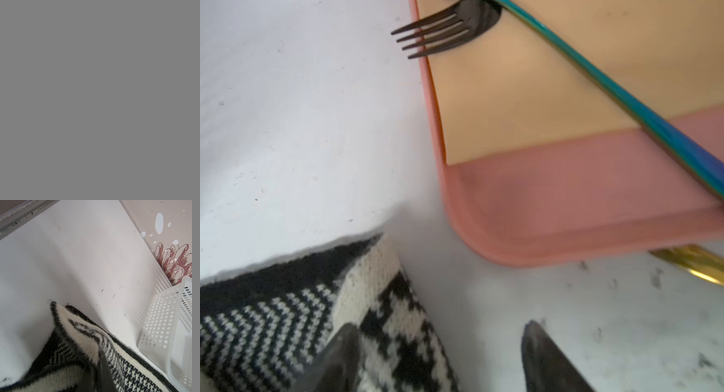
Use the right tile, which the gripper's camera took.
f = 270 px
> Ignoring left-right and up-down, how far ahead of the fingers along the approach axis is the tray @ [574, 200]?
About 5 cm.
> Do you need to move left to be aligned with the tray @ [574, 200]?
nope
